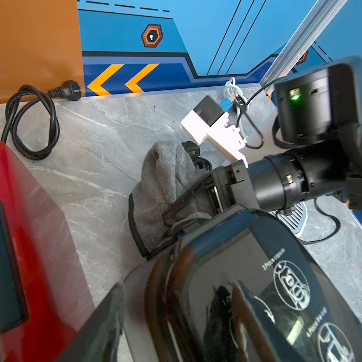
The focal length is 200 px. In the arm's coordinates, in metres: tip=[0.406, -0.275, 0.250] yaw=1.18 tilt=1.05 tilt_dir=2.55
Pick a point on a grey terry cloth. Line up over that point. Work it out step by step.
Grey terry cloth: at (165, 181)
Spot straight below the gripper: (179, 292)
Offset right in the image ~ 0.013 m (measured in the arm's xy plane; from this camera angle, the point appears left of the landing spot)
Offset up in the image ~ 0.109 m
Image right, in the arm's axes = (cos(yaw), sin(yaw)) = (cos(1.18), sin(1.18)) = (0.381, 0.925)
Image up, in the arm's axes = (-sin(yaw), cos(yaw)) = (-0.925, 0.381)
Move = offset right * image right + offset up * image up = 0.013 * (0.381, 0.925) + 0.109 * (-0.925, 0.381) = (-0.096, 0.054) m
New position = tip + move = (0.406, -0.275) + (-0.096, 0.054) = (0.310, -0.221) m
Length of the move = sqrt((-0.096)**2 + 0.054**2) = 0.110 m
Lined up to begin with (within 0.02 m)? 0.110 >= 0.02, so no
